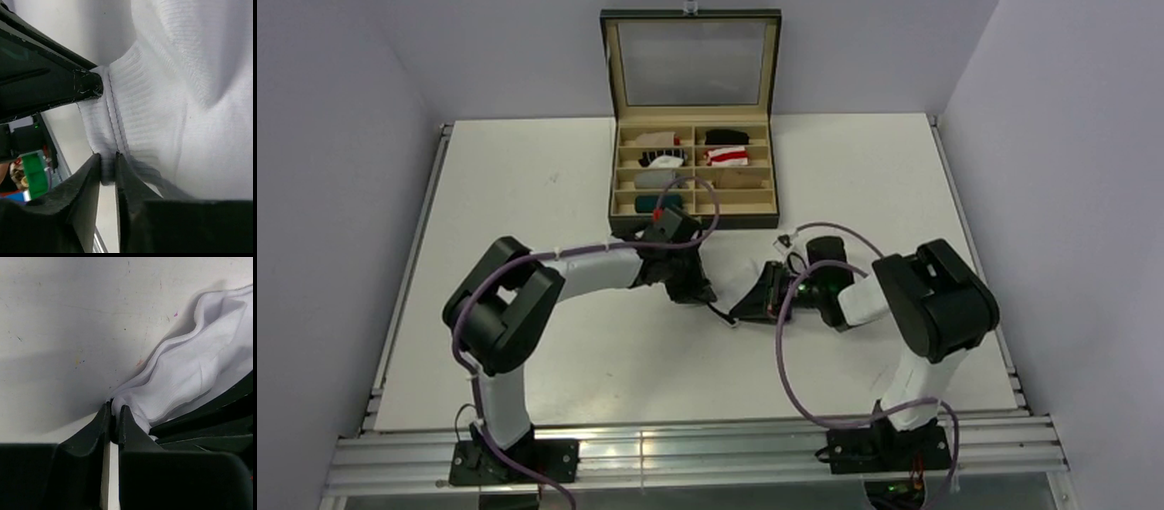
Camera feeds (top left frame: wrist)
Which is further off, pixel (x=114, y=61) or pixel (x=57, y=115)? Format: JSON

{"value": "pixel (x=57, y=115)"}

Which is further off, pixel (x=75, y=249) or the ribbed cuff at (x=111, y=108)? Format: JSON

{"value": "ribbed cuff at (x=111, y=108)"}

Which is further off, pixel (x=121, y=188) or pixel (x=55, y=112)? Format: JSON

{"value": "pixel (x=55, y=112)"}

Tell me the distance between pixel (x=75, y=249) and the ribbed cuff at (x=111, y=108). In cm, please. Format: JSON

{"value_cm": 9.4}

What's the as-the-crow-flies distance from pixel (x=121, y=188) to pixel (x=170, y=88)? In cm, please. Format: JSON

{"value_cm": 4.9}

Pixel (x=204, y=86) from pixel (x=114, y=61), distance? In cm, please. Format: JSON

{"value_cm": 6.8}

